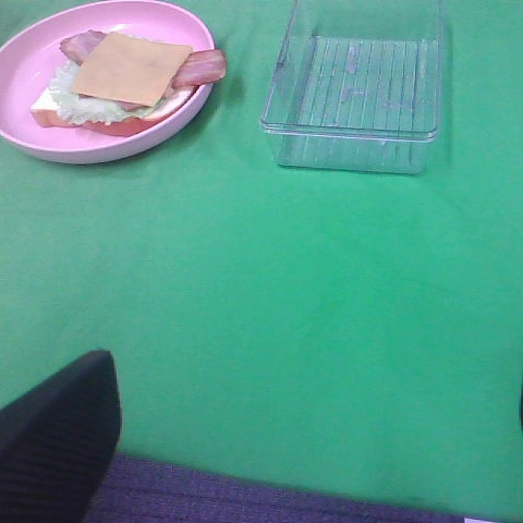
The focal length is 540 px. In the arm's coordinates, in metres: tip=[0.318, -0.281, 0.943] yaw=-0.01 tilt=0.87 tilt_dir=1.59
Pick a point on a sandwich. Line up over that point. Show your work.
Sandwich: pixel (122, 84)
Spot straight below the gripper: (317, 480)
Gap right in the image ≈ -0.152 m
Gap up in the image ≈ 0.290 m
Image right, in the arm's axes = (cos(yaw), sin(yaw)) = (cos(-0.01), sin(-0.01)) = (1.000, -0.010)
Image up, in the arm's axes = (-sin(yaw), cos(yaw)) = (0.010, 1.000)
Move = gap right · image right + gap up · image up = -0.152 · (1.000, -0.010) + 0.290 · (0.010, 1.000) = (-0.149, 0.292) m
New position = tip + move = (0.318, -0.281) + (-0.149, 0.292) = (0.169, 0.011) m
Length of the move = √((-0.149)² + 0.292²) = 0.328 m
Lined up already (within 0.02 m)? 0.328 ≥ 0.02, so no
